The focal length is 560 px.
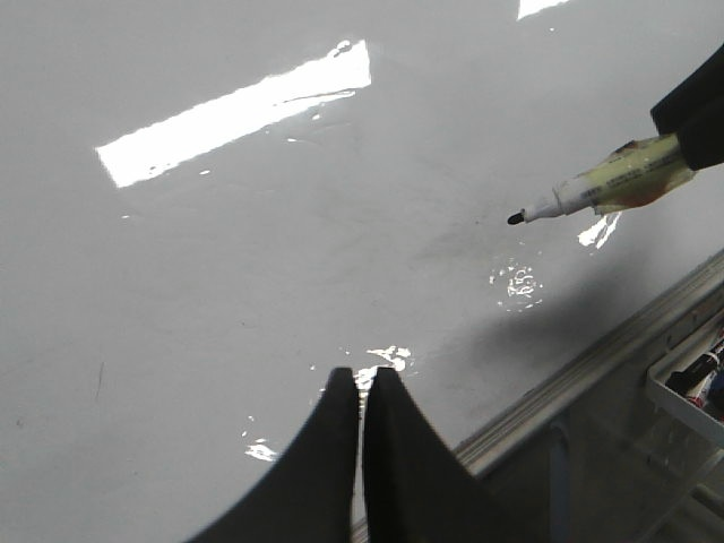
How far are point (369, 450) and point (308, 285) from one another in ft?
0.69

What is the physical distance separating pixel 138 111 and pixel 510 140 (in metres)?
0.23

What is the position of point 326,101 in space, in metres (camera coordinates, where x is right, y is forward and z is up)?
(-0.022, 0.334, 0.088)

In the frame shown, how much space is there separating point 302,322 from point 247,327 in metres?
0.03

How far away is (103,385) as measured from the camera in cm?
25.9

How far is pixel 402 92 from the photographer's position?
0.35 metres

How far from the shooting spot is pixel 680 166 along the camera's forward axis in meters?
0.24

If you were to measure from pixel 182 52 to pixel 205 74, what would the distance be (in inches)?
0.66

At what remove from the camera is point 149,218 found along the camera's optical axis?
28.5 centimetres

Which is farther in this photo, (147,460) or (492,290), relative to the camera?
(492,290)

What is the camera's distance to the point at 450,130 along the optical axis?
1.165 ft

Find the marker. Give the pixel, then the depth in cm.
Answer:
(600, 187), 25.2 cm

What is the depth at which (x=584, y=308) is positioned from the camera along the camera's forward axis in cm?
35.0

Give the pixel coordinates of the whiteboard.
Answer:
(227,284)

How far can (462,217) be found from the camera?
0.34 meters

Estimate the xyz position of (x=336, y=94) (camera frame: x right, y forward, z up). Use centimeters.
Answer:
(-1.6, 33.7, 9.3)

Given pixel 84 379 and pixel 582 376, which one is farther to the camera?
pixel 582 376

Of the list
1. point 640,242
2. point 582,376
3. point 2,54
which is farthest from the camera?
point 640,242

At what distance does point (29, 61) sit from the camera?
0.29 m
